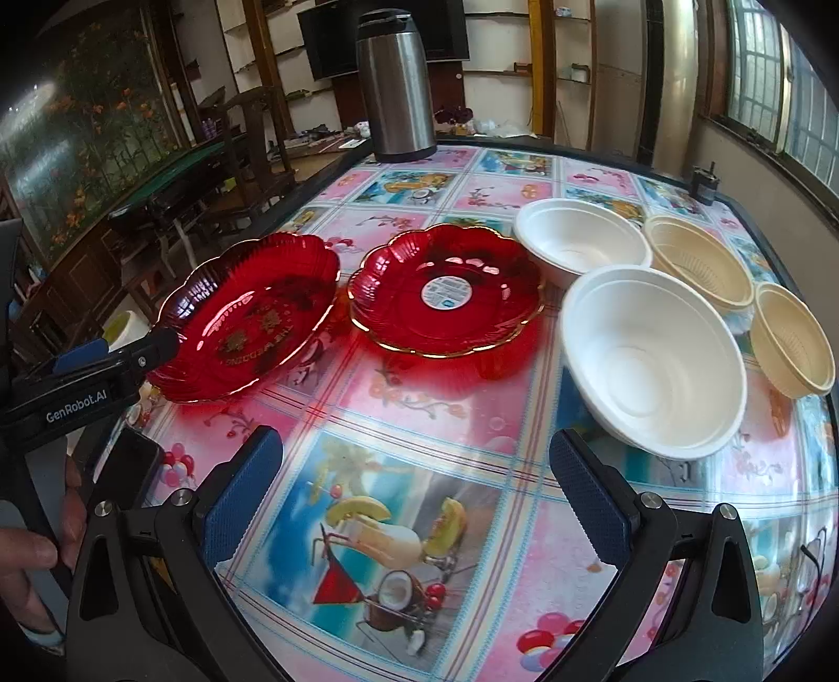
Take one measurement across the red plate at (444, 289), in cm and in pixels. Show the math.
Physical span ~ 15.5 cm
Edge pixels: (351, 309), (539, 272)
Apparent span = sqrt((539 - 351)**2 + (309 - 272)**2) = 192 px
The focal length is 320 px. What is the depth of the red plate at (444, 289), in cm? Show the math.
Distance = focal length * physical span / apparent span = 320 * 15.5 / 192 = 25.8 cm
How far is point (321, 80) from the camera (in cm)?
184.4
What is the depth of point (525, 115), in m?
1.772
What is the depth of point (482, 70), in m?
1.600
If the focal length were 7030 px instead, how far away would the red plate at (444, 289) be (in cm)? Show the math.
Distance = focal length * physical span / apparent span = 7030 * 15.5 / 192 = 567.5 cm
